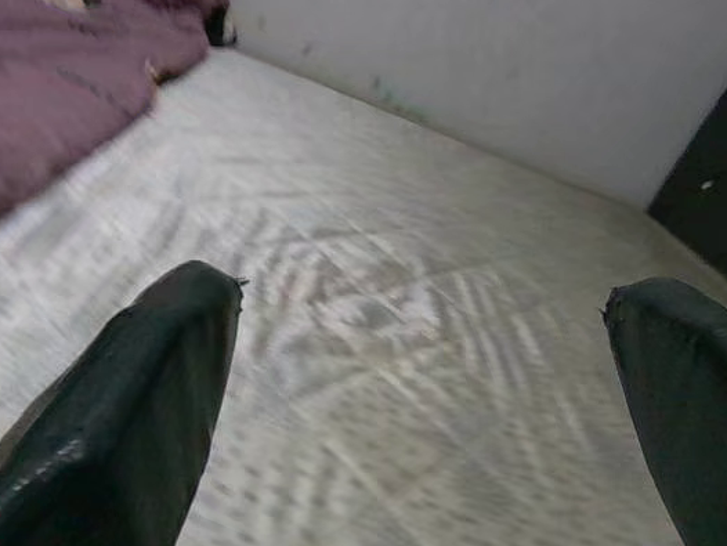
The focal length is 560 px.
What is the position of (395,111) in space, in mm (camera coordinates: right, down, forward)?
(83, -404, 1391)

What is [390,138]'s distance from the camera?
114.9 cm

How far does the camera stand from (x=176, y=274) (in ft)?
0.289

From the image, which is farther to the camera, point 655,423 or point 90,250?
point 90,250

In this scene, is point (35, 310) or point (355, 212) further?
point (355, 212)

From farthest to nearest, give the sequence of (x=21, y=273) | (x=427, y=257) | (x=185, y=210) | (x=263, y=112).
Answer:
(x=263, y=112), (x=427, y=257), (x=185, y=210), (x=21, y=273)

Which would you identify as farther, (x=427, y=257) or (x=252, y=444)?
(x=427, y=257)

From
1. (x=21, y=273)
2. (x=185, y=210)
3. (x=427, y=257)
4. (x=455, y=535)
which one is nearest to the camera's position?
(x=455, y=535)

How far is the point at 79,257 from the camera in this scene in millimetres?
436

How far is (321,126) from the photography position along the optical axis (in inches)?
39.85

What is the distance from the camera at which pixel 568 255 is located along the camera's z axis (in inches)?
36.93

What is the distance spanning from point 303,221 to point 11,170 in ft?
0.941

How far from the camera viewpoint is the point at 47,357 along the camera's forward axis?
0.343 m

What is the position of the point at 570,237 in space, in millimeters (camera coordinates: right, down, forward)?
(389, -67, 1036)

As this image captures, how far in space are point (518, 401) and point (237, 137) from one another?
1.763 ft

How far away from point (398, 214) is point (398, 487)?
0.477m

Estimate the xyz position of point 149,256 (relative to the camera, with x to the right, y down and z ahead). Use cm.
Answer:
(-17.8, -1.4, 47.2)

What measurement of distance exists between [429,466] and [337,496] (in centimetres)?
7.8

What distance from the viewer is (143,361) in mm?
64

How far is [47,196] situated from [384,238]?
1.192 feet

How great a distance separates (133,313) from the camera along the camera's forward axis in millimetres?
73

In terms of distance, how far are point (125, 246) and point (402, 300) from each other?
10.46 inches

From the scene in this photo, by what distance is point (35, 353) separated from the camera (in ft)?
1.123
